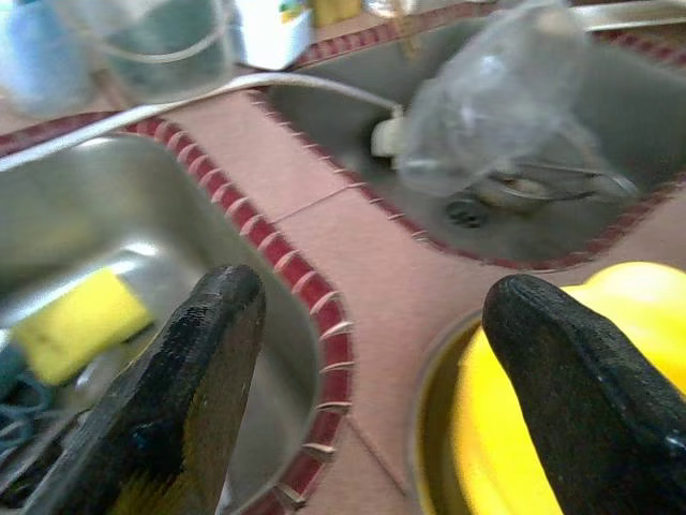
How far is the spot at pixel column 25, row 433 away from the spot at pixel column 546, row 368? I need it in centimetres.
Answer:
39.8 cm.
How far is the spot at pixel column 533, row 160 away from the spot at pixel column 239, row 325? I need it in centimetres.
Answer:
54.2 cm.
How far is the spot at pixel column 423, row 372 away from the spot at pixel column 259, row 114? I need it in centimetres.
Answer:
25.5 cm.
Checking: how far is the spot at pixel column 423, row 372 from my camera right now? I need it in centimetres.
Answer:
20.6 cm.
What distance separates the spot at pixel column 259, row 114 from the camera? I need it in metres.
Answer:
0.357 m.
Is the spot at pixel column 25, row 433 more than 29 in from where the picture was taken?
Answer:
Nope.
